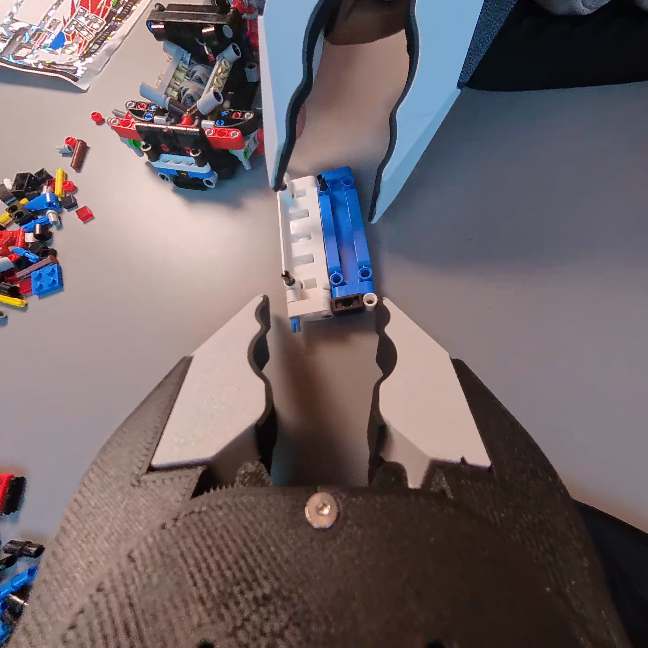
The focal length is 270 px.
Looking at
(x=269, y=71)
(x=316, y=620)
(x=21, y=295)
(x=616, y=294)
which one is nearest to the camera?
(x=316, y=620)

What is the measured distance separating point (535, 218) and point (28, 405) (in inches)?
12.30

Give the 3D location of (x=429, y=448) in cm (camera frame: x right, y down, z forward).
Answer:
(2.5, 3.0, 6.5)

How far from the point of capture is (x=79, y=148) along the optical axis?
0.652 ft

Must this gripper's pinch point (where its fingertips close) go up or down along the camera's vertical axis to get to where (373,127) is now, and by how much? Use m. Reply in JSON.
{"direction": "up", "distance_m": 0.126}

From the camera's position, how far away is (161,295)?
16.6cm

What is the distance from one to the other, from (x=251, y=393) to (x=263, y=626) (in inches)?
1.89

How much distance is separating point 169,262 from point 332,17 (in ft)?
0.524

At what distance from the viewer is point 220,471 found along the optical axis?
2.49 inches

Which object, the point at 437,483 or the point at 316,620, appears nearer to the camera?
the point at 316,620

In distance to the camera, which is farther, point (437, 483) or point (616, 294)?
point (616, 294)

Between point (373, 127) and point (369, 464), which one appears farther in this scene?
point (373, 127)

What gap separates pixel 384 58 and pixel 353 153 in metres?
0.098

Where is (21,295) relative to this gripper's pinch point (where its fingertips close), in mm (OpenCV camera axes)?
(-189, -4, 17)

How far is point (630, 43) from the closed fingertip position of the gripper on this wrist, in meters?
0.268

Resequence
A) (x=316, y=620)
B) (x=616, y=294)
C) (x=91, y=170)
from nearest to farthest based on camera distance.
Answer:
1. (x=316, y=620)
2. (x=616, y=294)
3. (x=91, y=170)

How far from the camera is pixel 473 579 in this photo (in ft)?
0.138

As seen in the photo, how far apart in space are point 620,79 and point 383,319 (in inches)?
10.12

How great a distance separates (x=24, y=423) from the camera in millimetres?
147

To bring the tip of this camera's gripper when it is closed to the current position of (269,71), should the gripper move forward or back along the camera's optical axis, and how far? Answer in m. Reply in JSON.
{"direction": "back", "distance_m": 0.034}

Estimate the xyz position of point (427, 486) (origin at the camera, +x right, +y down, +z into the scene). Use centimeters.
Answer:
(2.5, 3.9, 6.5)

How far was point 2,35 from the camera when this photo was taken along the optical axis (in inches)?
8.89

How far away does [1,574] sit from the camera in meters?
0.127

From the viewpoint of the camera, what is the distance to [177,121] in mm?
171

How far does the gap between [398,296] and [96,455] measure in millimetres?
182

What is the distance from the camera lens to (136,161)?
199 millimetres

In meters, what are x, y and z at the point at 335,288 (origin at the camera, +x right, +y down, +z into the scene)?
(0.006, -0.020, 0.149)
